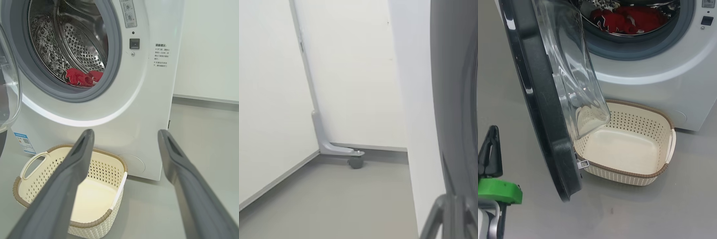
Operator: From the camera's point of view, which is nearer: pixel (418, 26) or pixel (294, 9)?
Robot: pixel (418, 26)
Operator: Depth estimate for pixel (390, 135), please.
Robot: 1134 millimeters
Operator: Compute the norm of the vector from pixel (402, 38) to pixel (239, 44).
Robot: 716 millimeters
